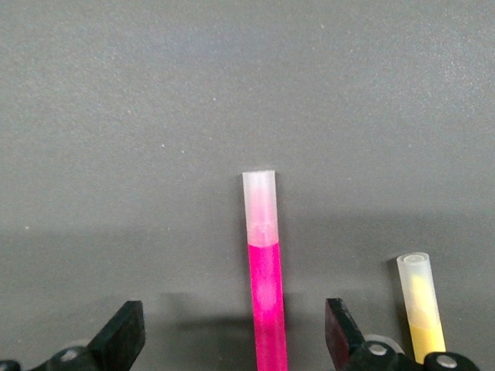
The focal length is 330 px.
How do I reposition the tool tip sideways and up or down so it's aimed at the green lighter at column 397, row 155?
No green lighter in view.

Find a pink marker. Give the pixel, then the depth in centimeters.
column 265, row 288, 15.7 cm

